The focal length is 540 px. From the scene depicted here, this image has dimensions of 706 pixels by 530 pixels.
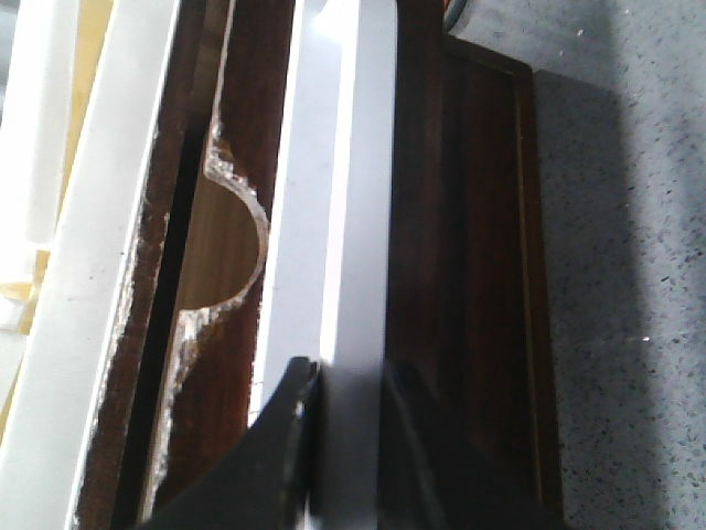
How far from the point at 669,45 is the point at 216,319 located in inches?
9.31

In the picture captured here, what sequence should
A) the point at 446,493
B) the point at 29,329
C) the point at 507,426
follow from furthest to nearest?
the point at 507,426 → the point at 29,329 → the point at 446,493

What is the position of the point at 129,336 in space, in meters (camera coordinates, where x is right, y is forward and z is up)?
(-0.087, 0.212, -0.036)

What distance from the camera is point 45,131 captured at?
234 millimetres

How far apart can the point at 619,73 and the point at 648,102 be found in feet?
0.093

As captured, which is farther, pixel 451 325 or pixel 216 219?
pixel 451 325

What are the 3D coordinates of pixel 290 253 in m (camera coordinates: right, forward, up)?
(-0.018, 0.154, -0.003)

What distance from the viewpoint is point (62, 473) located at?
0.639 ft

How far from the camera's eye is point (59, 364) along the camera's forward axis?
0.206 metres

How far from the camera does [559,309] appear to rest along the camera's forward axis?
28.5 centimetres

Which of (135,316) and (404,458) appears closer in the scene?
(404,458)

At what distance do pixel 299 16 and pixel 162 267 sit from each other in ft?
0.377

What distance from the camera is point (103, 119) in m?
0.244

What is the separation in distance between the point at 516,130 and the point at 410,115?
0.502ft

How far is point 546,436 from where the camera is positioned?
268 millimetres

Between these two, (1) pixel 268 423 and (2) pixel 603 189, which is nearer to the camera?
(1) pixel 268 423

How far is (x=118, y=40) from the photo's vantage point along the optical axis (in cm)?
25.9

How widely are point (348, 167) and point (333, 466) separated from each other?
2.58 inches

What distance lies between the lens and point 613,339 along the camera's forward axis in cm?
25.1

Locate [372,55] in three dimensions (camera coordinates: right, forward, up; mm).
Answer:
(5, 147, 50)

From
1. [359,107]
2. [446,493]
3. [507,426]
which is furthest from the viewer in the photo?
[507,426]

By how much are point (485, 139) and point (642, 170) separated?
0.297 feet

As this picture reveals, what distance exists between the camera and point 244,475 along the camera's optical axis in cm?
7.1
